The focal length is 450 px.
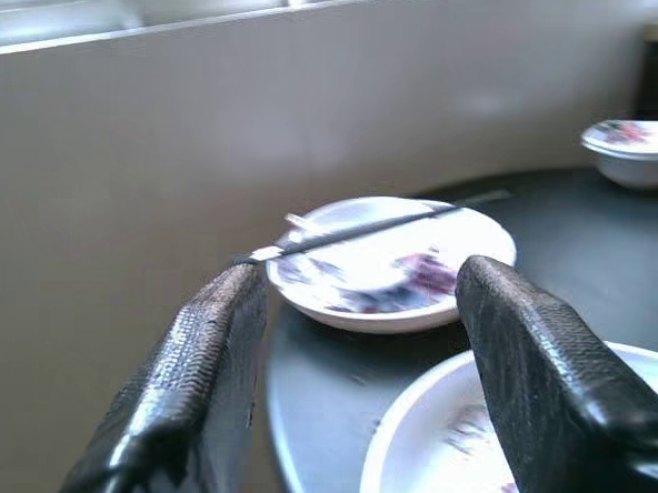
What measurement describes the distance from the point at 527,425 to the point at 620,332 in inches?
11.57

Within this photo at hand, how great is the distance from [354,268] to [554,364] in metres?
0.305

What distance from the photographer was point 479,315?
0.090 meters

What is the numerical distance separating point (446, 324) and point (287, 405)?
13.0cm

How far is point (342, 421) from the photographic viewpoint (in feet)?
0.889

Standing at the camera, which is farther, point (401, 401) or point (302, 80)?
point (302, 80)

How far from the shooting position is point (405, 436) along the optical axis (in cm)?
21.7

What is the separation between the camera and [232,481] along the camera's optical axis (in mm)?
69

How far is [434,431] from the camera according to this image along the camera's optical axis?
22.8cm

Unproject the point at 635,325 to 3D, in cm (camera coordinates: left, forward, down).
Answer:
(-21.1, 31.2, 5.5)

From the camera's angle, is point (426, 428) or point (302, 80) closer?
point (426, 428)

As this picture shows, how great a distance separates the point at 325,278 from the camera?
0.369m

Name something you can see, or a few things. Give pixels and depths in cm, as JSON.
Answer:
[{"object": "plate", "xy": [390, 264], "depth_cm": 34.7}]

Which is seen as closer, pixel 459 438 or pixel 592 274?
pixel 459 438

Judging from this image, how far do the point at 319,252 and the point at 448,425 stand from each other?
18.4cm

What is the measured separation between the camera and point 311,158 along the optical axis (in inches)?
21.25

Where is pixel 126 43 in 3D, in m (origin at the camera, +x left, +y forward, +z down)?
(0.194, 0.426, -0.194)

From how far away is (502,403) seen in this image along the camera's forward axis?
0.259 feet
